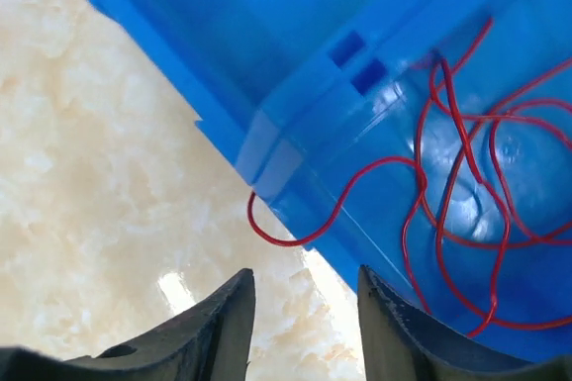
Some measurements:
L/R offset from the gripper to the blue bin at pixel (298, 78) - Left by 0.002 metres.
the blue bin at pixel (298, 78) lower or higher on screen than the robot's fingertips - Higher.
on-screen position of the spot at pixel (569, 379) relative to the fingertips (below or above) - Below.
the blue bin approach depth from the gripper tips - 0.031 metres.
